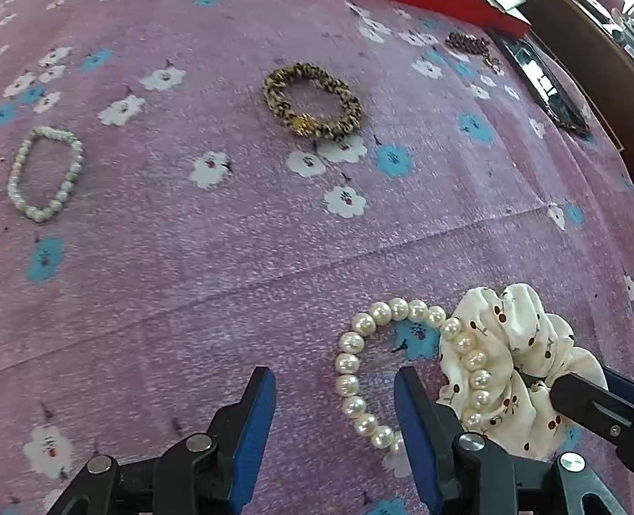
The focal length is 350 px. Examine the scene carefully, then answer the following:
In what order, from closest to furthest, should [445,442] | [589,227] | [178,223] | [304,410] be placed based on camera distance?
1. [445,442]
2. [304,410]
3. [178,223]
4. [589,227]

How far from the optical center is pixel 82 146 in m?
0.151

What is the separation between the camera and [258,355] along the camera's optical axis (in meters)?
0.131

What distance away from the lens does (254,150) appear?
6.65 inches

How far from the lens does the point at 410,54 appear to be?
0.238m

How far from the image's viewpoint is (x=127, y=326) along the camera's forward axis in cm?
12.4

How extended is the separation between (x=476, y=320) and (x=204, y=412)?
118 millimetres

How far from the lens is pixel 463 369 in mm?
130

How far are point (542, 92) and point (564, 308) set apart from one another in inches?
9.38

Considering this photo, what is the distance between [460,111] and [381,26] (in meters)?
0.111

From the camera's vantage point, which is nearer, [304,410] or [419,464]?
[419,464]

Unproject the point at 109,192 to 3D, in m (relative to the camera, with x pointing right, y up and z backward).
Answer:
(-0.100, 0.034, -0.144)

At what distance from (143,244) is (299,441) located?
105 mm

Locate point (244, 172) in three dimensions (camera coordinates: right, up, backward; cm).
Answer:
(-3.5, 4.2, -16.3)

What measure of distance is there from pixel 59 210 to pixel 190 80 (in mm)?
108

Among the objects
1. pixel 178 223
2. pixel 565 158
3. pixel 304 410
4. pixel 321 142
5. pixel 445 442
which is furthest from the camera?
pixel 565 158

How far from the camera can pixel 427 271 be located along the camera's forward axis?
0.162 metres

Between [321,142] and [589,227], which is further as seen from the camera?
[589,227]

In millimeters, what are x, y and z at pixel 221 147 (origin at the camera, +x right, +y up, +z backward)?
(-49, 57, -166)

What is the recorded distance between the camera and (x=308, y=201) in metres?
0.163

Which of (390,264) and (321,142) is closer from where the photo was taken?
(390,264)

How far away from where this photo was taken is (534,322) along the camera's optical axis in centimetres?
13.1

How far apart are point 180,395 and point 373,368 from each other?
80 millimetres
